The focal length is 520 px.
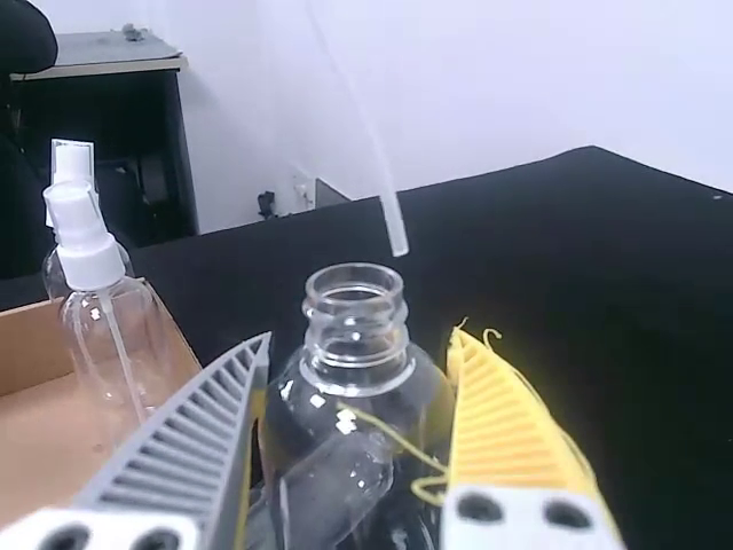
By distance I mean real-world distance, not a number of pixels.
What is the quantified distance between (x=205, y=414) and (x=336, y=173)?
1.352 meters

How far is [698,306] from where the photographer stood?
1.460ft

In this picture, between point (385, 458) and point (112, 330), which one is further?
point (112, 330)

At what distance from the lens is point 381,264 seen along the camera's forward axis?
1.673ft

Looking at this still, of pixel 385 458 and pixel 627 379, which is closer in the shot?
pixel 385 458

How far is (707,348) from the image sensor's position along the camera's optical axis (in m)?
0.393

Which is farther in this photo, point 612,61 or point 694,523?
point 612,61

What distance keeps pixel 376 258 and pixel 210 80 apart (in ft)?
3.976

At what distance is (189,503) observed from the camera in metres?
0.080

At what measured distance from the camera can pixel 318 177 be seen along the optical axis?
150.5 centimetres

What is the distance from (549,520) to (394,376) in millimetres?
42

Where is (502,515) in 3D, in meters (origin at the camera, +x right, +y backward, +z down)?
(0.021, -0.073, 0.034)

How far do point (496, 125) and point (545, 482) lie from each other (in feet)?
3.000

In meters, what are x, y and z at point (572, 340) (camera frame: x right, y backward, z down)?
(0.167, -0.399, 0.056)

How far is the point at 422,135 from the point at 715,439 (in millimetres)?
859

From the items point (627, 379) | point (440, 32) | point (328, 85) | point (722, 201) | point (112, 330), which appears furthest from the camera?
point (328, 85)

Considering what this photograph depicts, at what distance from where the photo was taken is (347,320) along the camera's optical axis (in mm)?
107

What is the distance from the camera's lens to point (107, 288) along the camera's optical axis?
0.770ft

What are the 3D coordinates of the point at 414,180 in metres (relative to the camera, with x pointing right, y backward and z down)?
(0.134, -1.141, -0.192)

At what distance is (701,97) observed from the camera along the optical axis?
0.666 meters

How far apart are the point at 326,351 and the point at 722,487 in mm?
284

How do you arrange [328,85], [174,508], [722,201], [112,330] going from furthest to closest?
[328,85], [722,201], [112,330], [174,508]

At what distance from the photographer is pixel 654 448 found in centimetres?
30.3
